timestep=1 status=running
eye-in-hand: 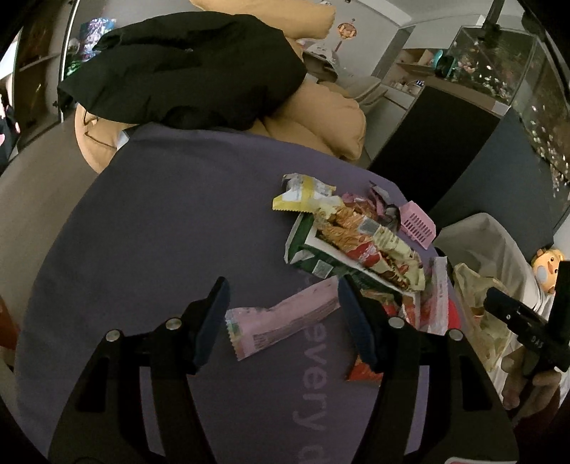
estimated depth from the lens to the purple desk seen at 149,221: 180mm.
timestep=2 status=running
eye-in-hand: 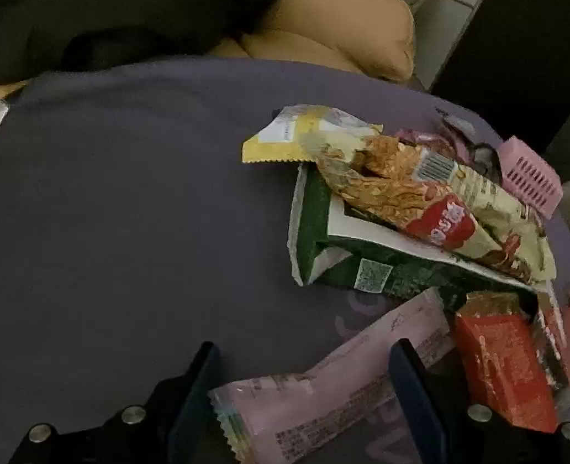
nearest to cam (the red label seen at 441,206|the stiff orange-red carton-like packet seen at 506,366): The stiff orange-red carton-like packet.
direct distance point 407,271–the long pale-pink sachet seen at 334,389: 61mm.
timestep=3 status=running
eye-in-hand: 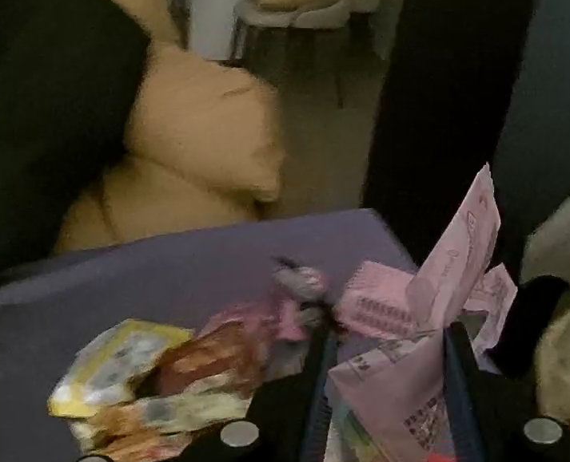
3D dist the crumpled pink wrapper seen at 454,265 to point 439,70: 597mm.
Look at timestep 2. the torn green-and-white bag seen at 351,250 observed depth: 136mm.
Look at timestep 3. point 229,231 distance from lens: 513mm.
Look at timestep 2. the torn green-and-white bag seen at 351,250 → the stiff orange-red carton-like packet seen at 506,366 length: 79mm.
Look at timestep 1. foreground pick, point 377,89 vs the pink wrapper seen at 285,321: The pink wrapper seen at 285,321.
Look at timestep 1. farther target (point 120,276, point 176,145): Point 176,145.
